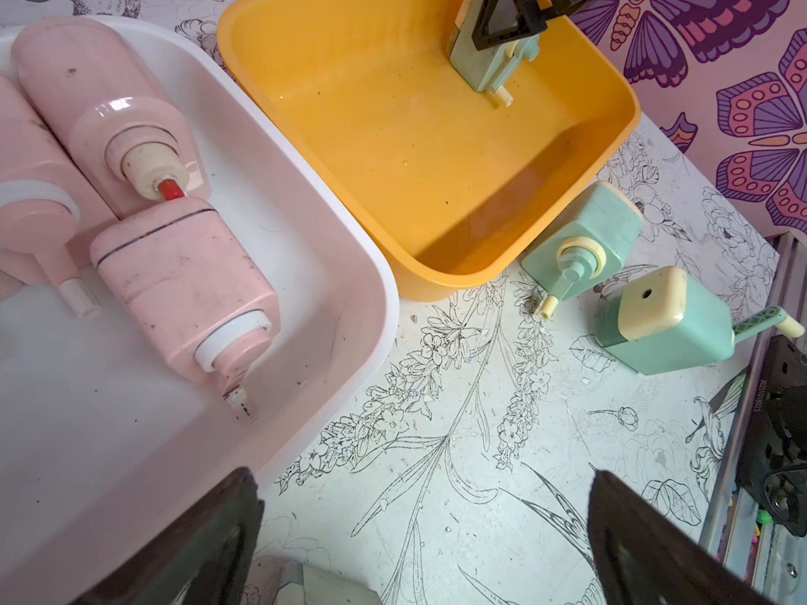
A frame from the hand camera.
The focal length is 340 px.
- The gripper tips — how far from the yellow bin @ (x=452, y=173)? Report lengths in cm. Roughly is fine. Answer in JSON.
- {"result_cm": 28}
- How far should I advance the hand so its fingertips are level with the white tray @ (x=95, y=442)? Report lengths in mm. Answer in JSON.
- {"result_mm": 66}
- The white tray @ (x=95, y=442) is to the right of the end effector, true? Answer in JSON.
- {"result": false}
